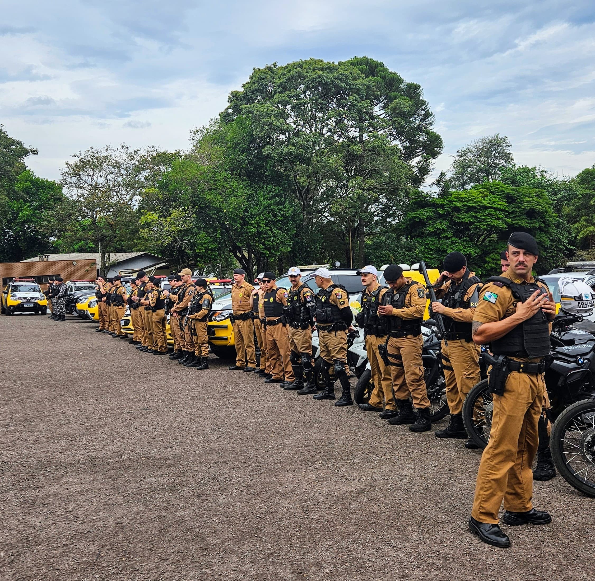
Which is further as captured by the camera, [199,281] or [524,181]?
[524,181]

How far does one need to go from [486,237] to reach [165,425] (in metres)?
38.5

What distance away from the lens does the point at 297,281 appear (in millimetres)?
9250

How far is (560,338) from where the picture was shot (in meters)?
5.58

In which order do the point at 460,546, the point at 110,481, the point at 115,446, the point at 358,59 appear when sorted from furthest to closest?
the point at 358,59, the point at 115,446, the point at 110,481, the point at 460,546

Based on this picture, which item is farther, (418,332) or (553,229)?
(553,229)

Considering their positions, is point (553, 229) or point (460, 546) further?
point (553, 229)

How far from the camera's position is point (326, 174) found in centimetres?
3647

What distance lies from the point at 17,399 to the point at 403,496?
662 cm

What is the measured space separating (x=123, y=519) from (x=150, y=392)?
494cm

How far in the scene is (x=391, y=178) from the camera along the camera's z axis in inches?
1517

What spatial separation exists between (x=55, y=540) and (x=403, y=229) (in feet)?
132

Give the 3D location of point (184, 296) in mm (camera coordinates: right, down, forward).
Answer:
(-2456, 134, 12234)

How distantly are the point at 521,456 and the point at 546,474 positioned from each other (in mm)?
1251

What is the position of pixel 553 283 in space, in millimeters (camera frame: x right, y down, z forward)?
(5665, -161, 12516)

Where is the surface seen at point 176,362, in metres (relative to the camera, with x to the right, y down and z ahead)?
(-2.65, 1.58, 12.41)

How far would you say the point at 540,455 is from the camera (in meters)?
4.97

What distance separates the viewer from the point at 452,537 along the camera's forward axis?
3.76m

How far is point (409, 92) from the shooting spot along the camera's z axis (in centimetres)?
4422

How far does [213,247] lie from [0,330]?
1724 centimetres

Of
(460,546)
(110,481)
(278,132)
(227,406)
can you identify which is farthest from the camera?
(278,132)

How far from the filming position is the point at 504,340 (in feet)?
12.6

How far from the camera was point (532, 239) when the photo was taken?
380cm
